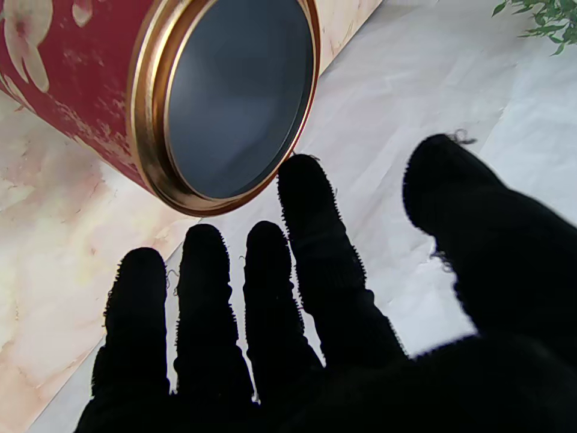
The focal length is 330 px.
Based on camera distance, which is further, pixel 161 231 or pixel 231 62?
pixel 161 231

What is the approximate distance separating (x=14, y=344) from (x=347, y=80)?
1.666ft

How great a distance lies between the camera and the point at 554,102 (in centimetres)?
39.7

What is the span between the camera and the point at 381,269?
1.061 ft

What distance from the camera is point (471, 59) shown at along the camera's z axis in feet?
1.512

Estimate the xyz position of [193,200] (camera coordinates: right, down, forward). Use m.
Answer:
(-0.035, -0.006, 0.120)

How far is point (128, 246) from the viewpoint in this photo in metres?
0.337

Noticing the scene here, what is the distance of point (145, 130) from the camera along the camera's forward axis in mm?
92

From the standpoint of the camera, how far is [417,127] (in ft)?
1.382

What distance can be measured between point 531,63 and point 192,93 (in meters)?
0.507

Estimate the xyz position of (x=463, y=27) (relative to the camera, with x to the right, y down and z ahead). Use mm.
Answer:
(261, -283, 497)

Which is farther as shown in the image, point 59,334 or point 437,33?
point 437,33

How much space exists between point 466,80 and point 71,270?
20.22 inches

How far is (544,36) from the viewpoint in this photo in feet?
1.478

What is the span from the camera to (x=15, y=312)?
0.261 m

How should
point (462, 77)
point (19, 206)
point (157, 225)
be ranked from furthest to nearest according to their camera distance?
1. point (462, 77)
2. point (157, 225)
3. point (19, 206)

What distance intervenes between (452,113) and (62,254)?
1.499 feet

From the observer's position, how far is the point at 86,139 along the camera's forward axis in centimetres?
11.2

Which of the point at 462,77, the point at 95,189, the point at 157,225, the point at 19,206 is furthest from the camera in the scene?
the point at 462,77

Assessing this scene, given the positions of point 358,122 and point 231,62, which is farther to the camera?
point 358,122

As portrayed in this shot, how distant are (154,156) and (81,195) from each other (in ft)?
0.710

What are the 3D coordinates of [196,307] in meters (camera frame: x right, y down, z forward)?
(-0.035, 0.034, 0.123)

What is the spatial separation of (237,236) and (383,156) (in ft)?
0.664
